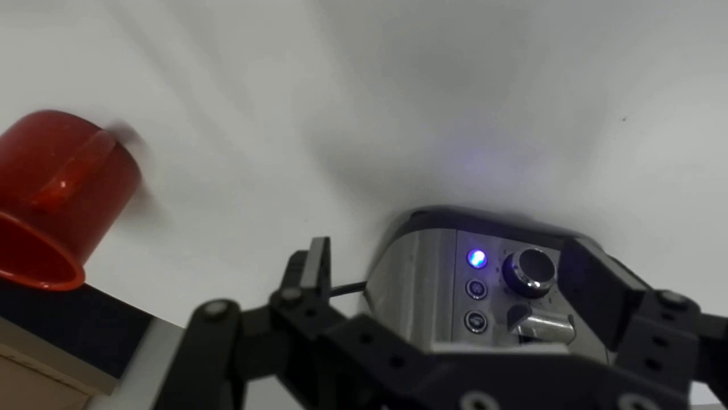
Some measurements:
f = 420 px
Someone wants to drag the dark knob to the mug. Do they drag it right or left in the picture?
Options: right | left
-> left
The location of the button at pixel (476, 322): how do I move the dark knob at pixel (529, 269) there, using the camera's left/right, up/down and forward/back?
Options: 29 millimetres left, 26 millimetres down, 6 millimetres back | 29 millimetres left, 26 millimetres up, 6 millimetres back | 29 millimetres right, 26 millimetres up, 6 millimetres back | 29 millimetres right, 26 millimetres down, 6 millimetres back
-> 29 millimetres left, 26 millimetres down, 6 millimetres back
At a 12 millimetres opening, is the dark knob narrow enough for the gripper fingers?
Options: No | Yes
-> No
